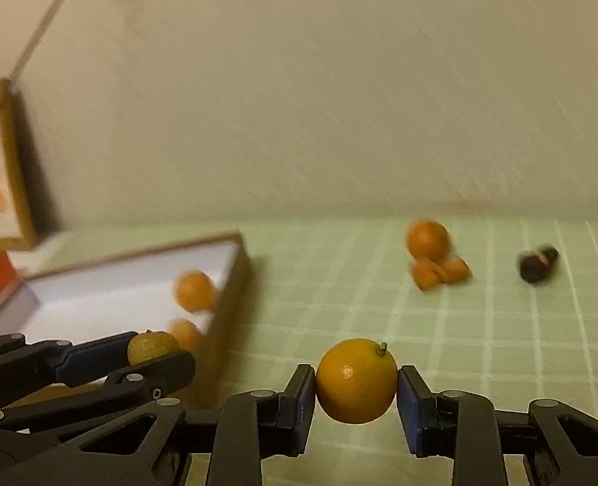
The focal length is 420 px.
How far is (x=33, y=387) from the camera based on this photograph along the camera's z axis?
6.45 inches

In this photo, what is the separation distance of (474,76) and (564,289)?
244mm

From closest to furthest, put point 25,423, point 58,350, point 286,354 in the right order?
point 25,423, point 58,350, point 286,354

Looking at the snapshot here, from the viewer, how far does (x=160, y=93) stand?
56.7 centimetres

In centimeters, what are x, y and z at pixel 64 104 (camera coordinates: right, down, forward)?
(-42.2, -24.8, 64.9)

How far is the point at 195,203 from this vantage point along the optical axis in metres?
0.637

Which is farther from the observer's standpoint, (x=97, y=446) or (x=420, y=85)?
(x=420, y=85)

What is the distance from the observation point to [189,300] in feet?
1.287

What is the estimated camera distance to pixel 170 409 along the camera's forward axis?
0.290ft

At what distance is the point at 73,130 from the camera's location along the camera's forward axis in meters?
0.667

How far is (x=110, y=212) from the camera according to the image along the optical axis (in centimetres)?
72.3

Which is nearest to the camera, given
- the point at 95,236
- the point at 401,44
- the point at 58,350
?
the point at 58,350

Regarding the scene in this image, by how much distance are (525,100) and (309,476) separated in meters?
0.415

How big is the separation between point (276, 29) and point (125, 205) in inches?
15.83

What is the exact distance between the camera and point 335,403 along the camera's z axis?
12.8 cm

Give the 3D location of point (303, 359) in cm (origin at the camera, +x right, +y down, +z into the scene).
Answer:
(0.2, 8.8, 31.8)

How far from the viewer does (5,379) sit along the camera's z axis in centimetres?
14.9

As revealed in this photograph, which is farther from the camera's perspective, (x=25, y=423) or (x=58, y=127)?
(x=58, y=127)

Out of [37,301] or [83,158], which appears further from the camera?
[83,158]

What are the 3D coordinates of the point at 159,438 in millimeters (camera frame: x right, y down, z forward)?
(-28, 37, 74)

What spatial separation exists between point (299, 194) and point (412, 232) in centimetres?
20.5

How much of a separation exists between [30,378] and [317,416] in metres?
0.180

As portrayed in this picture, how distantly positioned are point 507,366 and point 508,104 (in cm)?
29.2
